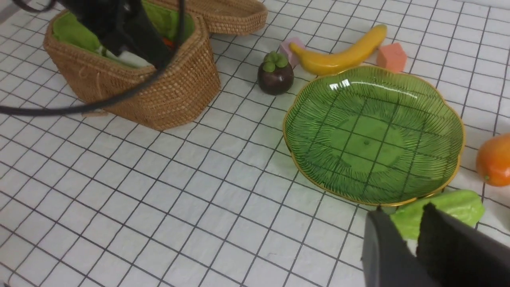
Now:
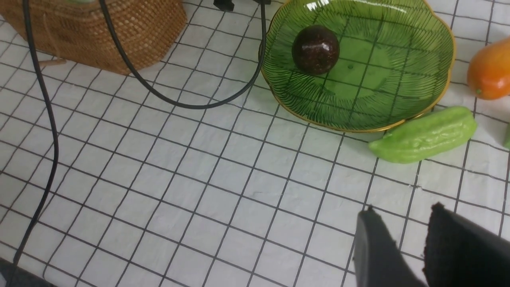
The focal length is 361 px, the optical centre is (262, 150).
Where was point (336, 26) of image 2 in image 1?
[355, 105]
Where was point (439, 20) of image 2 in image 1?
[450, 109]
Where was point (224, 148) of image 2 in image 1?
[243, 207]
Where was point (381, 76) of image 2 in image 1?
[395, 154]
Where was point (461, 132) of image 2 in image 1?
[469, 214]
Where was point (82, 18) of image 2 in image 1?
[131, 80]
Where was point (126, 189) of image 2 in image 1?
[147, 238]
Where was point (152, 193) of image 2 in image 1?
[171, 245]
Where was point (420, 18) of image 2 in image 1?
[433, 105]
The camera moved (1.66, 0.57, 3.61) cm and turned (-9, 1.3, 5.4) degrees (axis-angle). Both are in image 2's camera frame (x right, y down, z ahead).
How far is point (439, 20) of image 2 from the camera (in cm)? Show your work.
In image 1: (450, 109)
Lens distortion: small
Without the rotation = (450, 109) rotated by (9, -1.3, -5.4) degrees = (439, 33)
Shift in y = 33 − 20 = 13 px
Pixels from centre = 33 − 150 = -117 px
Depth = (focal length × move down − pixels from centre × move ahead) / shift = (361 × 0.57 − (-117) × 3.61) / 13 = (205.77 − (-422.37)) / 13 = 628.14 / 13 = 48.3 cm
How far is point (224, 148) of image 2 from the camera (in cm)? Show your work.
In image 1: (243, 207)
Lens distortion: small
Without the rotation = (243, 207) rotated by (9, -1.3, -5.4) degrees = (238, 152)
Shift in x = 238 − 224 = 14 px
Pixels from centre = 238 − 262 = -24 px
Depth = (focal length × move right − pixels from centre × move ahead) / shift = (361 × 1.66 − (-24) × 3.61) / 14 = (599.26 − (-86.64)) / 14 = 685.9 / 14 = 49.0 cm
